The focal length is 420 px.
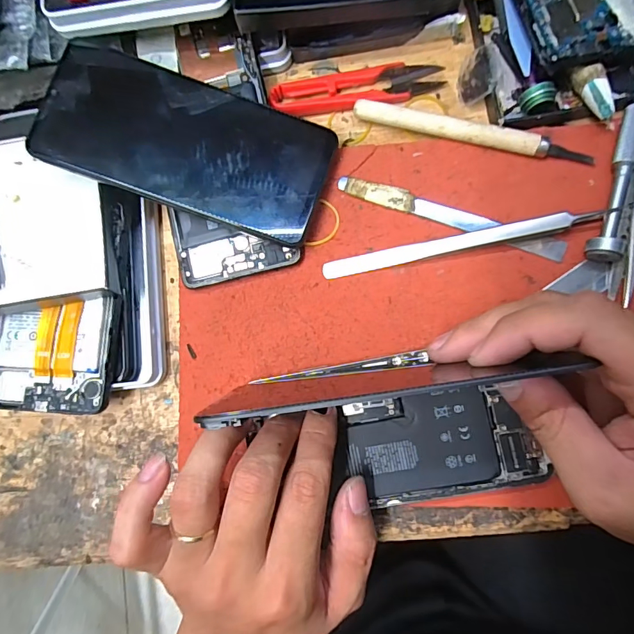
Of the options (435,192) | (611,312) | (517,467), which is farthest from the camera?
(435,192)

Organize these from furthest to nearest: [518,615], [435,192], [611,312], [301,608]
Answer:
1. [518,615]
2. [435,192]
3. [301,608]
4. [611,312]

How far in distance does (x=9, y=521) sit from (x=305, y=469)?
0.199 m

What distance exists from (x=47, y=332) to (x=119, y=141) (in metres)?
0.115

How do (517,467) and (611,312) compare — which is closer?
(611,312)

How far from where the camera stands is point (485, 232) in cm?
23.1

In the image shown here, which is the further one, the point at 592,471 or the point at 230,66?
the point at 230,66

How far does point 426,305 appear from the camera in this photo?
236 millimetres

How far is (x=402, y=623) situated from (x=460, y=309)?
27.5 cm

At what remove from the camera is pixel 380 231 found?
24.4 cm

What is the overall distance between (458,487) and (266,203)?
0.182 meters

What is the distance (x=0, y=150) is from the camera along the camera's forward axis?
25.3cm

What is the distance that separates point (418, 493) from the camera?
222 mm

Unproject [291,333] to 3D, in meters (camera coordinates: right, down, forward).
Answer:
(-0.015, 0.010, 0.244)

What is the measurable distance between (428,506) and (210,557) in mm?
116

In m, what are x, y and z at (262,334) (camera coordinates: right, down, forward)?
(-0.032, 0.010, 0.246)

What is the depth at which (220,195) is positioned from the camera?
0.749 ft

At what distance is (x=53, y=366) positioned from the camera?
0.238 metres

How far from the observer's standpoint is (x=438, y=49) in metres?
0.253

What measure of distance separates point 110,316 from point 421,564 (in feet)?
1.084

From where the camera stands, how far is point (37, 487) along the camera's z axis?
25.7cm

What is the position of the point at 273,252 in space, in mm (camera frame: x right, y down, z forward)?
(-25, -37, 243)

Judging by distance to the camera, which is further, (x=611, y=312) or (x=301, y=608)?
(x=301, y=608)
